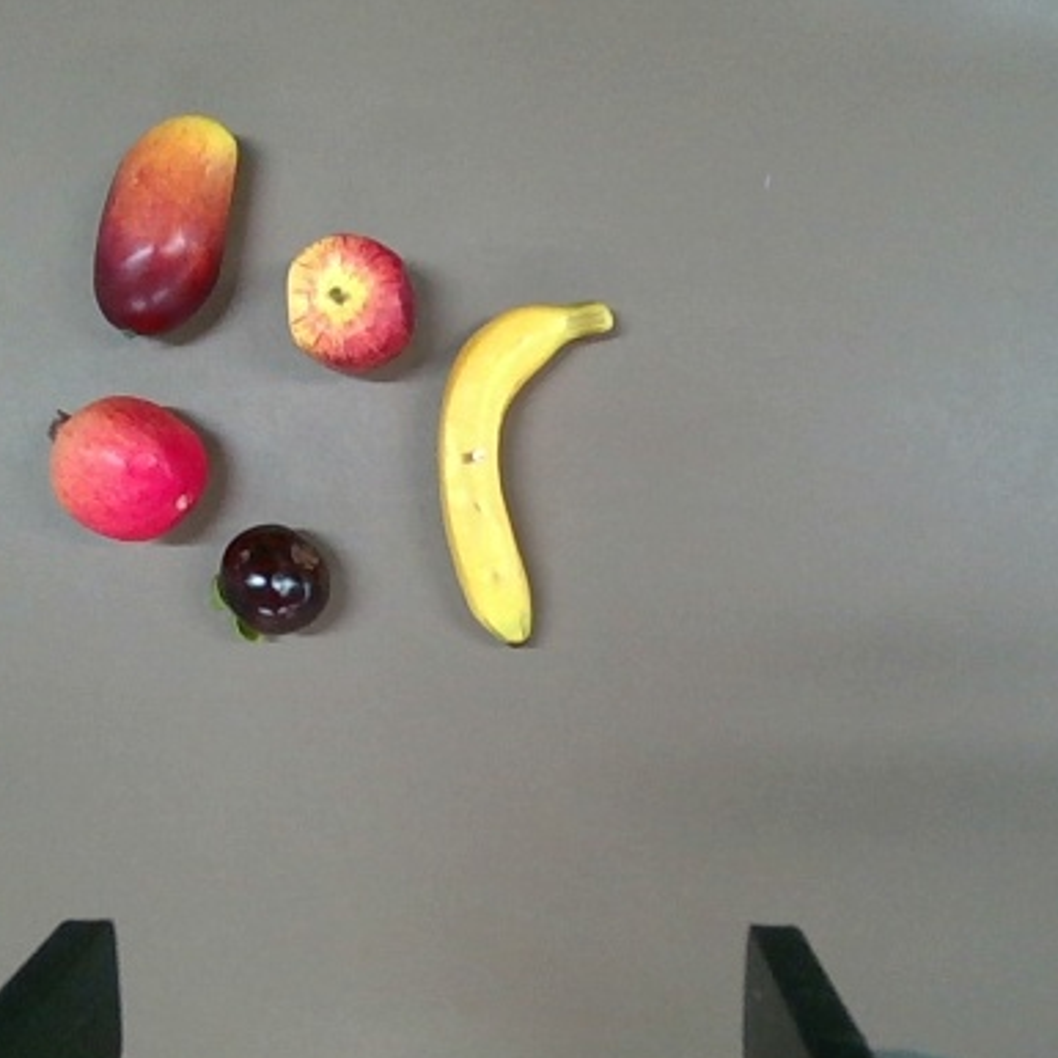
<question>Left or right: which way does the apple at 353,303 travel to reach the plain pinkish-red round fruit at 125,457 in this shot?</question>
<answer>left</answer>
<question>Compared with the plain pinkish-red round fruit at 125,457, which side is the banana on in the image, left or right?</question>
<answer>right</answer>
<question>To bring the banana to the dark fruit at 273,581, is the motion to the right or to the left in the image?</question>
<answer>left</answer>
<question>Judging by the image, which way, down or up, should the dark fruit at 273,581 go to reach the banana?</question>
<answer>up</answer>
